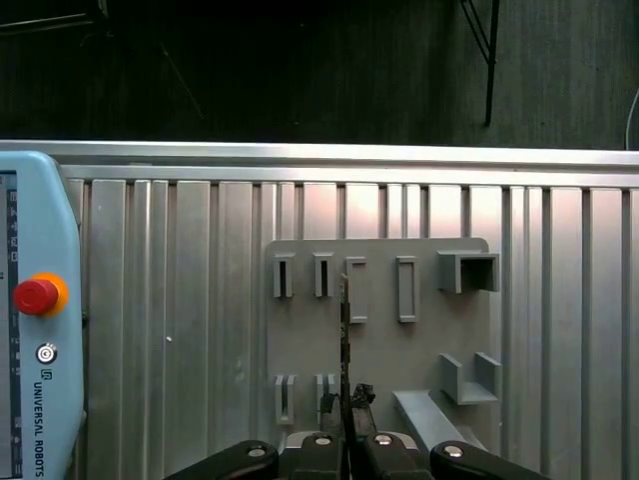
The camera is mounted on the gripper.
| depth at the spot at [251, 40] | 118.7 centimetres |
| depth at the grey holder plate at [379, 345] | 36.4 centimetres |
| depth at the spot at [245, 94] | 118.0 centimetres |
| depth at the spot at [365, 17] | 119.9 centimetres |
